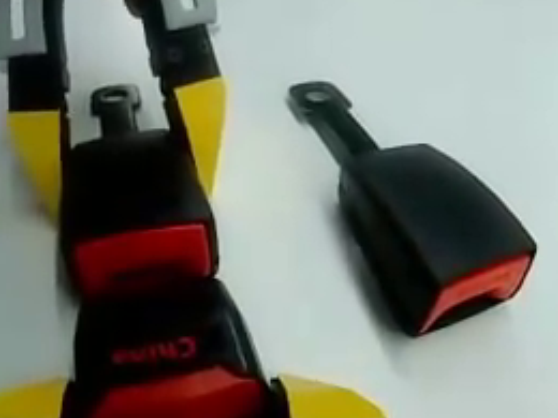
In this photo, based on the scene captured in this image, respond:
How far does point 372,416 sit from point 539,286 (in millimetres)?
120

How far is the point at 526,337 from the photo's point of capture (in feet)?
0.50

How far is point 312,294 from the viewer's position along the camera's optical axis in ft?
0.53

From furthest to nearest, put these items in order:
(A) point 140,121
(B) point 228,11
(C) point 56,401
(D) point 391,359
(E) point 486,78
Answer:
(B) point 228,11 > (E) point 486,78 > (A) point 140,121 > (D) point 391,359 > (C) point 56,401

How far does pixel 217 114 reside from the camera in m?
0.18

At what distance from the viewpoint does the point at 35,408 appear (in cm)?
8.1

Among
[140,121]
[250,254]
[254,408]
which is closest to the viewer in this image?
[254,408]

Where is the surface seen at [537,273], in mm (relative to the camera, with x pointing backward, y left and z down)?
(-175, -116, 28)

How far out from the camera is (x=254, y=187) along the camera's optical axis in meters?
0.20

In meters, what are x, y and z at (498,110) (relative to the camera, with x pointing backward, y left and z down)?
(-0.261, -0.143, -0.058)

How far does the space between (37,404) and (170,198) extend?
0.262ft

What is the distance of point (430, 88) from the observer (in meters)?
0.27

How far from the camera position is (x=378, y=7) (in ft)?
1.21

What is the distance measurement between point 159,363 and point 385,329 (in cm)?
8.1

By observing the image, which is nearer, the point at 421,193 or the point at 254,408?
the point at 254,408

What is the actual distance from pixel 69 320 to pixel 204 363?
0.211ft

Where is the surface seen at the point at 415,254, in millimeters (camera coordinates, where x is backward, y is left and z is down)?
(-143, -45, 14)

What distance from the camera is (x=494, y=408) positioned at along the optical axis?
13.2 centimetres

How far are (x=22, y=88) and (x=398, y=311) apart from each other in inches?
6.29

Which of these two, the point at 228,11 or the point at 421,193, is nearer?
the point at 421,193

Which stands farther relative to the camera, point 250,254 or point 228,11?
point 228,11

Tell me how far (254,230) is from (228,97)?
0.11m

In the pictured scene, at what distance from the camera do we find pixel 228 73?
0.28 m
